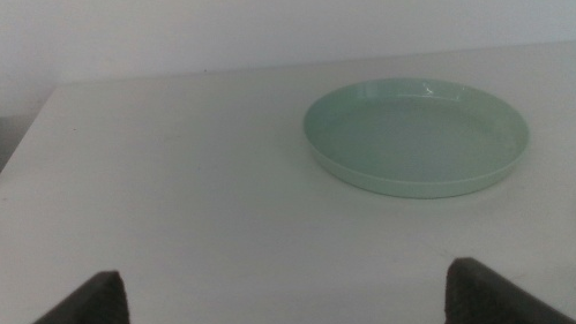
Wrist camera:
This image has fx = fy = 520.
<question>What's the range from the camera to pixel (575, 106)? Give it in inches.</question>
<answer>20.0 in</answer>
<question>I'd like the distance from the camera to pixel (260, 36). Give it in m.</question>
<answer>0.613 m</answer>
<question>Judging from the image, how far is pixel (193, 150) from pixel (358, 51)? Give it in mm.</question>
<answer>262 mm</answer>
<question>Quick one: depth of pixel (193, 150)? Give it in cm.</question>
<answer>47.7 cm</answer>
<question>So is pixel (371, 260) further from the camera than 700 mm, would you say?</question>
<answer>no</answer>
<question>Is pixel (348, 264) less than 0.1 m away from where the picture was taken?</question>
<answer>no</answer>
